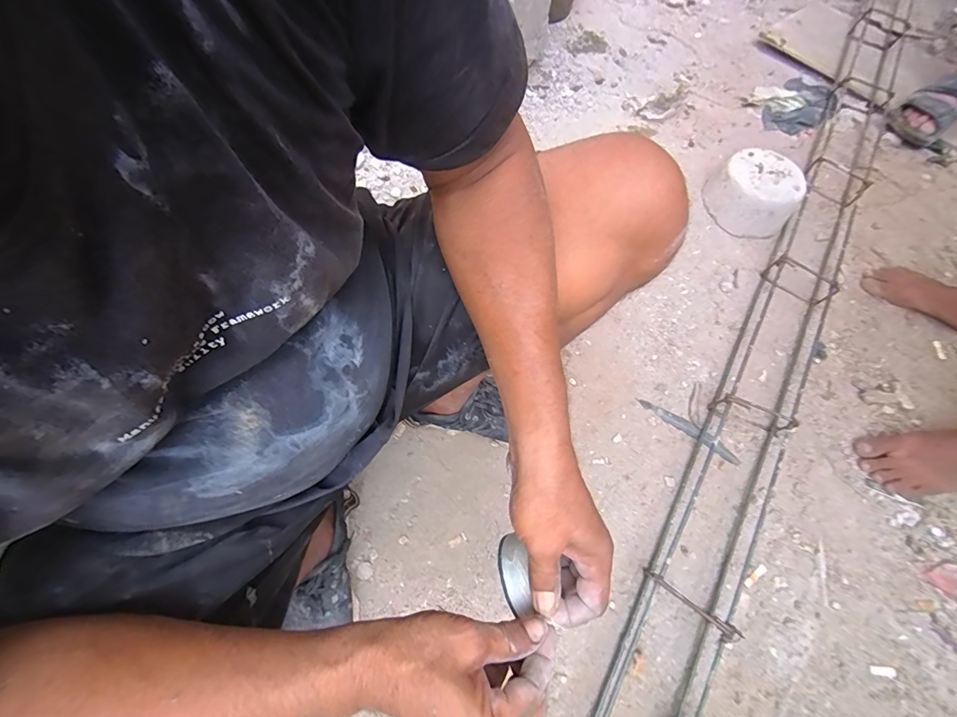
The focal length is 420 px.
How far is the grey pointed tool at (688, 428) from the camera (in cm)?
71.4
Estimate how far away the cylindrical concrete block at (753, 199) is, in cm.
87.1
